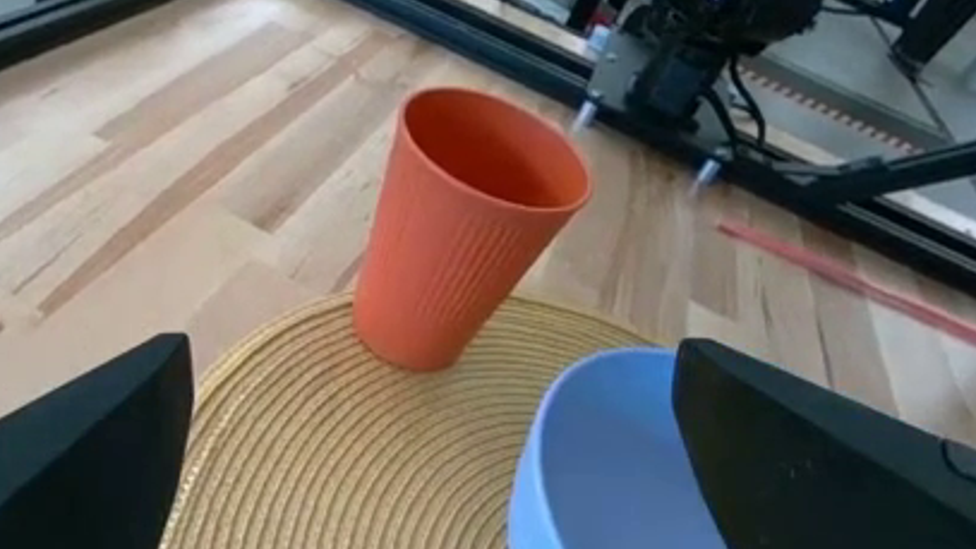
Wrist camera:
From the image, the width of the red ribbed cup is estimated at 6.9 centimetres.
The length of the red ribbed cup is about 12.5 centimetres.
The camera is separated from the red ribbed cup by 31.0 centimetres.
